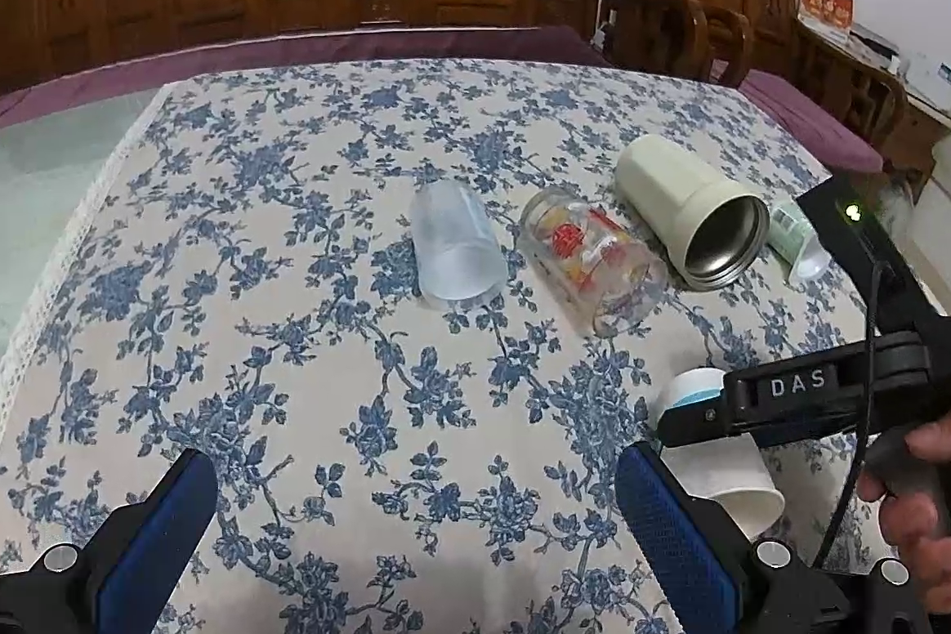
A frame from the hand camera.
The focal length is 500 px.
<question>Versus the frosted plastic cup at pixel column 455, row 253, is the small green cup at pixel column 798, row 241 further right or further left in the image?
[1] left
[2] right</question>
<answer>2</answer>
<question>Seen from the wrist camera, is moving the cream steel-lined tumbler toward the frosted plastic cup at pixel column 455, row 253 a move to the right or to the left?
[1] left
[2] right</question>
<answer>1</answer>
